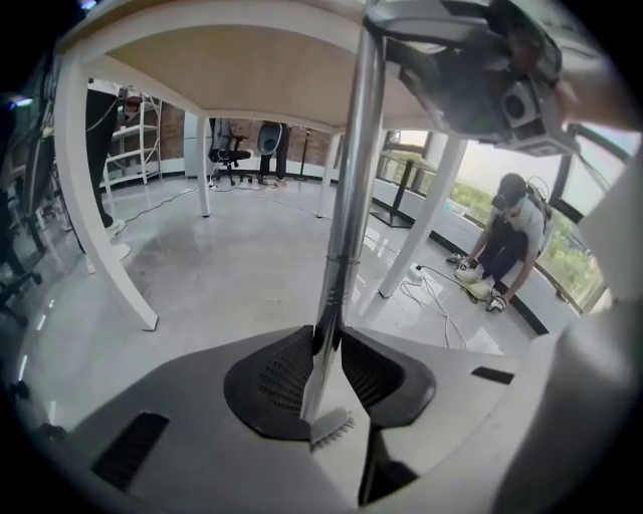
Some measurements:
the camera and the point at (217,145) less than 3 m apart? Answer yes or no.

yes

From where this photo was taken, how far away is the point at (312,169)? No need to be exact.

I'd estimate 3.2 m.

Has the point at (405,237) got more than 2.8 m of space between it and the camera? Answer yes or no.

no

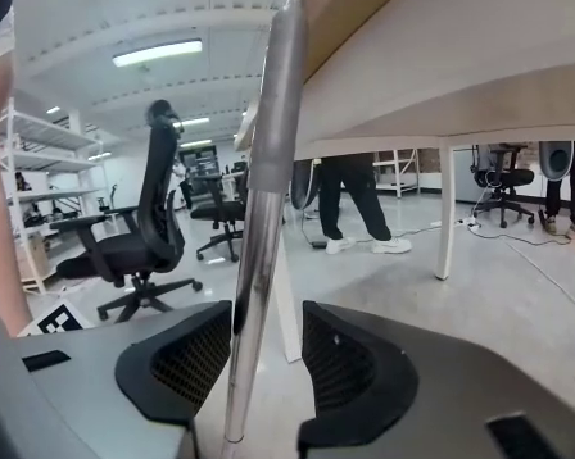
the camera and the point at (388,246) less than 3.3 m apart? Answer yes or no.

yes

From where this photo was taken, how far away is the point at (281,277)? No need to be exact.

I'd estimate 0.5 m.

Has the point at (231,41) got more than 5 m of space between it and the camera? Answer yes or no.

no

